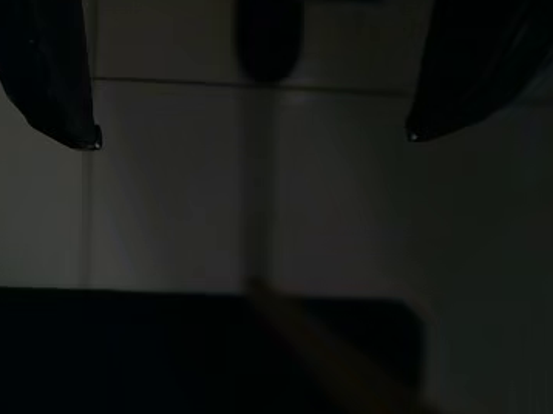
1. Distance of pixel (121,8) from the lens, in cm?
Roughly 65 cm
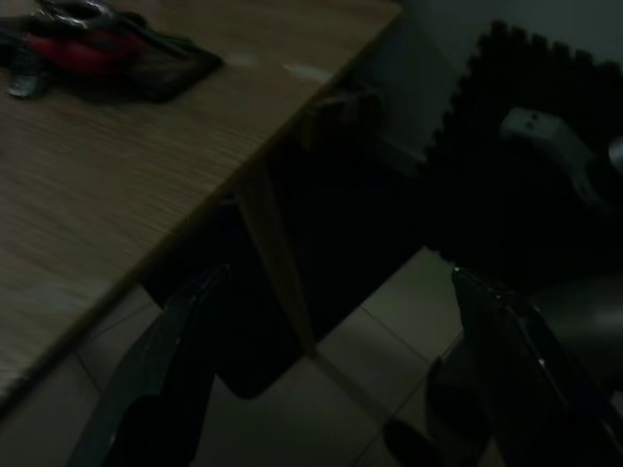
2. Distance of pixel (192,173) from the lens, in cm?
Roughly 22 cm
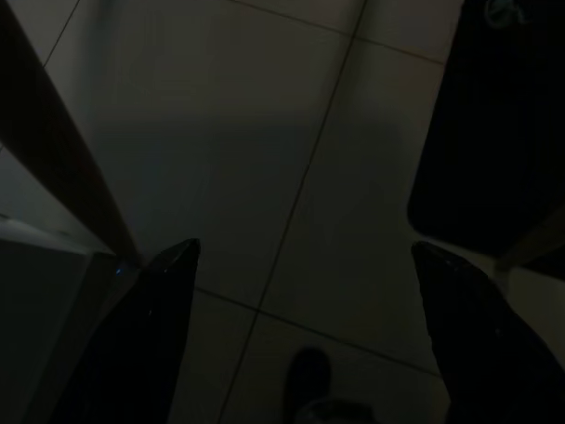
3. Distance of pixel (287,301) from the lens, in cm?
Roughly 66 cm
